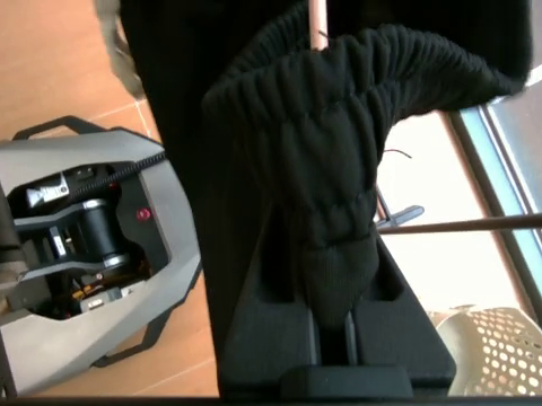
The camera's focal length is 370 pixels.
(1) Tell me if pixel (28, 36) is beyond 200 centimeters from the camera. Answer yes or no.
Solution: No.
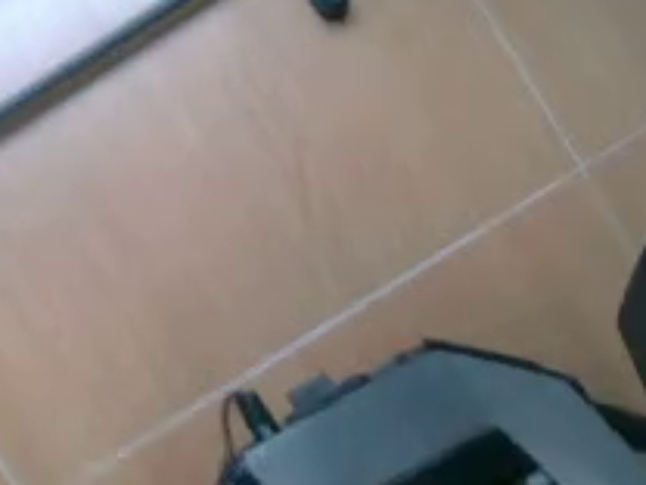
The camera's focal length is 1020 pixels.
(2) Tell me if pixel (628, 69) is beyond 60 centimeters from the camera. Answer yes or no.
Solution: Yes.
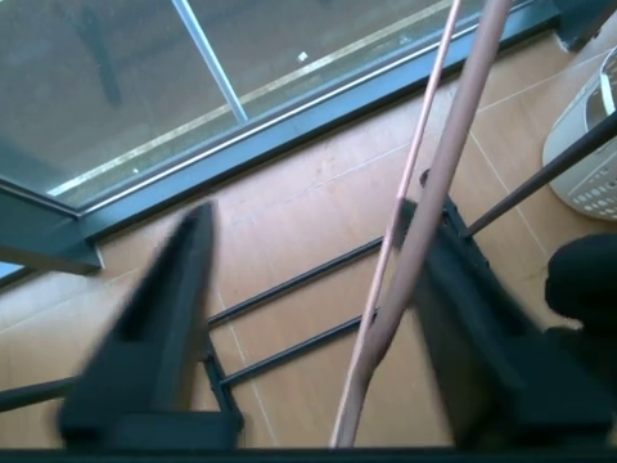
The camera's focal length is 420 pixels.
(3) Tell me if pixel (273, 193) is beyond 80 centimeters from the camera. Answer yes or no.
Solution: Yes.
